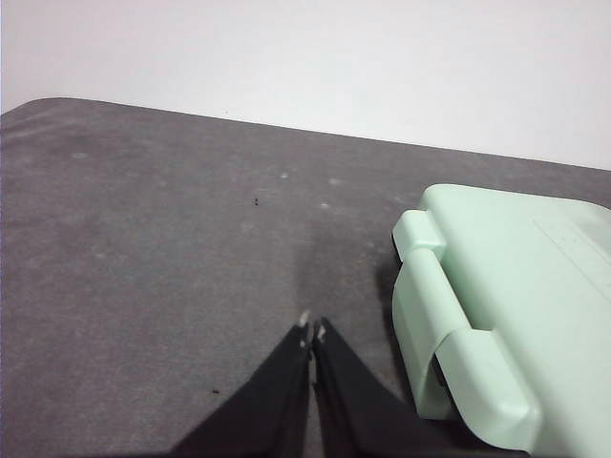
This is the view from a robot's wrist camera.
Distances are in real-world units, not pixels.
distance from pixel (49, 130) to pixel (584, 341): 23 inches.
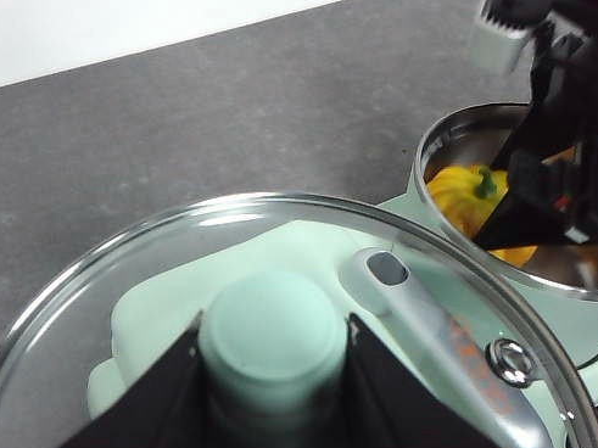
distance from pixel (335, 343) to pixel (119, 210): 16 inches.
